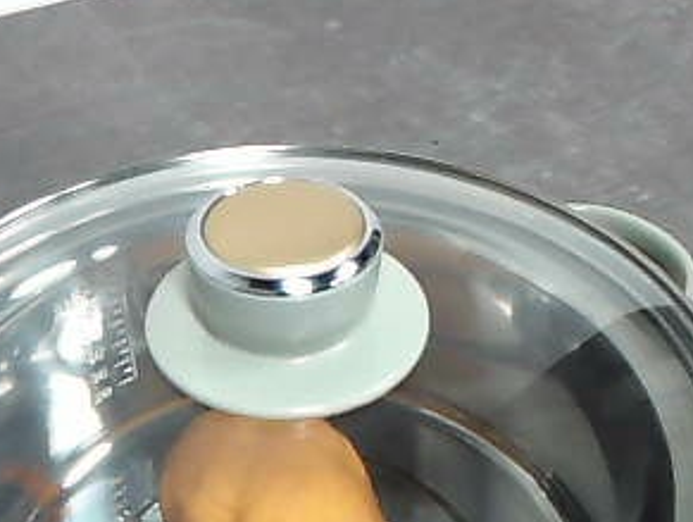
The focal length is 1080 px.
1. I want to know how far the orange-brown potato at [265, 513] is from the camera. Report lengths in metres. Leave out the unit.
0.29
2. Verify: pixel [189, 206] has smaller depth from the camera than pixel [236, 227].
No.
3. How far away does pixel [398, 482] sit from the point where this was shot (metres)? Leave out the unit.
0.40
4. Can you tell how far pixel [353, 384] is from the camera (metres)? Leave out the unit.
0.25
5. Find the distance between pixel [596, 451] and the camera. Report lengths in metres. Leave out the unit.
0.34
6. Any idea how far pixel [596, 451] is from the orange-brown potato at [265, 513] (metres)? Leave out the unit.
0.11
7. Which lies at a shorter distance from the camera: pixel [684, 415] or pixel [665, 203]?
pixel [684, 415]
